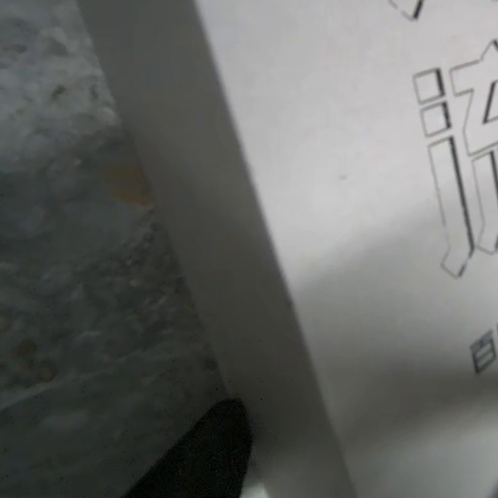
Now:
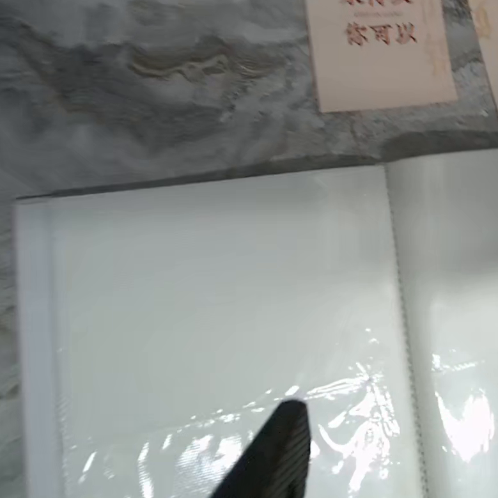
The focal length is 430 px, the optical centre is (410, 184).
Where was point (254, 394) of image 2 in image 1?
out of view
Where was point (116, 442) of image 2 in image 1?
out of view
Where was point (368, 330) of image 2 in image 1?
out of view
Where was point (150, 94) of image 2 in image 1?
out of view
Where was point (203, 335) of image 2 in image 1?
out of view
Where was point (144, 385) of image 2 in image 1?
out of view
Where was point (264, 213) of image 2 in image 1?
out of view
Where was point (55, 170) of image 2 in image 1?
out of view
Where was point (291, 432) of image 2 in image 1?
on the gripper
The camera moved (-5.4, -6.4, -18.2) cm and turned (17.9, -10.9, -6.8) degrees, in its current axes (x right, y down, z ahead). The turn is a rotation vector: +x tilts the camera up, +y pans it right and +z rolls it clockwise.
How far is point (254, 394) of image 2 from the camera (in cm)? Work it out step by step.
Match in image 1: out of view, so can't triangulate
Depth by eye: about 23.0 cm
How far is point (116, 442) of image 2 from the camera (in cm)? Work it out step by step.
Match in image 1: out of view, so can't triangulate
Depth by eye: about 21.1 cm
